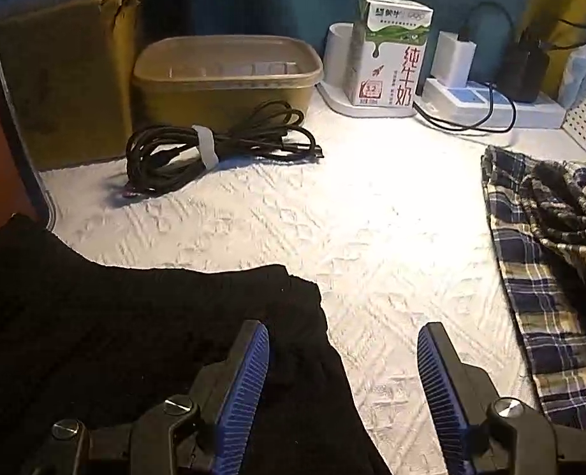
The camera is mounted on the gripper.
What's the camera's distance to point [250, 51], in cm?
approximately 33.2 cm
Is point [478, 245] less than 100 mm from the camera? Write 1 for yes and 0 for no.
0
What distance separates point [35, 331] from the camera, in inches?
approximately 6.0 in
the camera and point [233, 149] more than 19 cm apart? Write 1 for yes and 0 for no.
1
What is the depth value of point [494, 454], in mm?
approximately 63 mm
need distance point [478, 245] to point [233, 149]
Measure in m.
approximately 0.192 m
